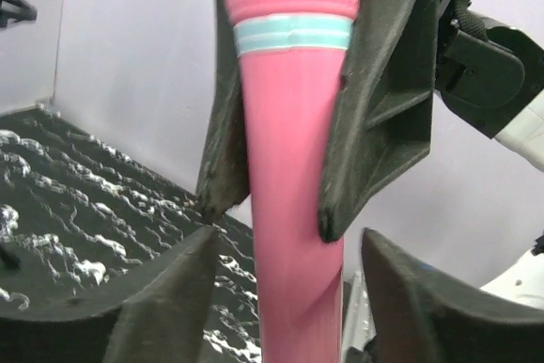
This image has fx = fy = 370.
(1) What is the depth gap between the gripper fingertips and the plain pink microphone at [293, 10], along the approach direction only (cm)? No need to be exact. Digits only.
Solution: 2
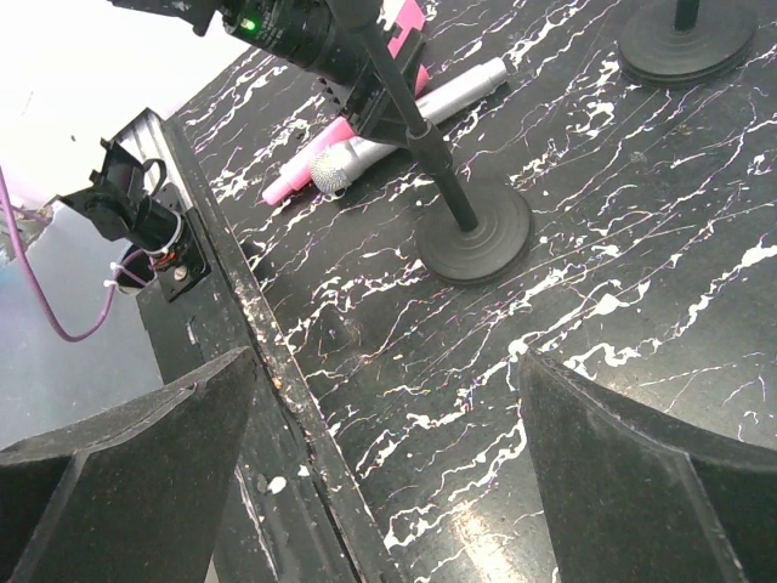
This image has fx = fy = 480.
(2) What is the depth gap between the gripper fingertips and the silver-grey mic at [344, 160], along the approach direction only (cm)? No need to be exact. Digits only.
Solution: 35
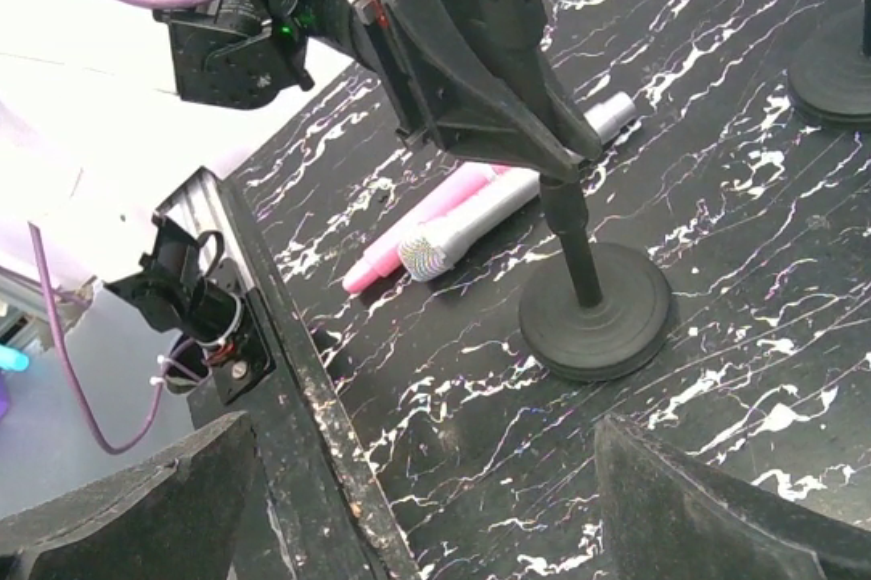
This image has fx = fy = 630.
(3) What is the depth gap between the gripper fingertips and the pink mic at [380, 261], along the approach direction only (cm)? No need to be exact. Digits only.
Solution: 36
